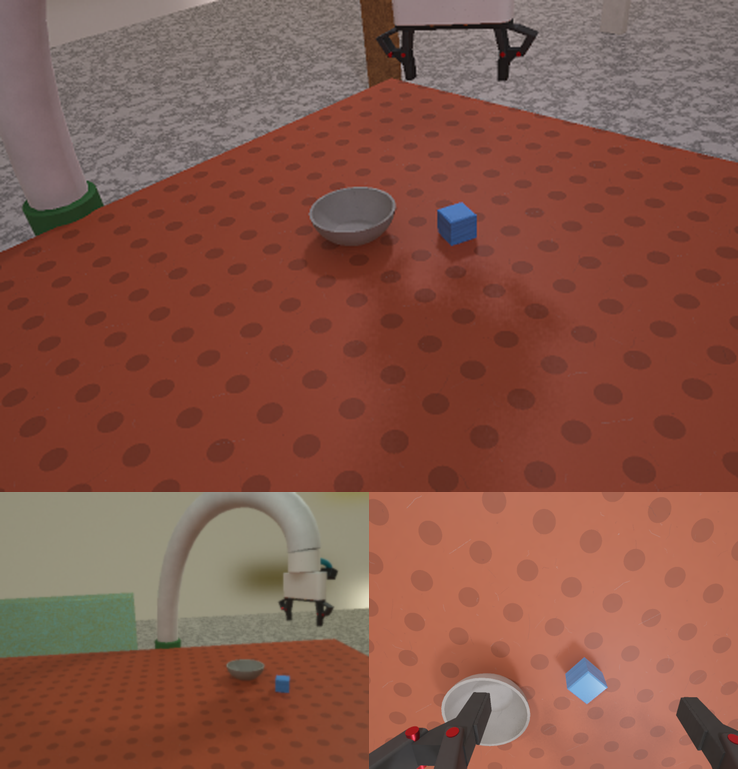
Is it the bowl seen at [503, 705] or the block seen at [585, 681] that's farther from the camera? the bowl
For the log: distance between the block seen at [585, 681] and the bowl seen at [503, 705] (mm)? 108 mm
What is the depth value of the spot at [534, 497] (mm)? 206 mm
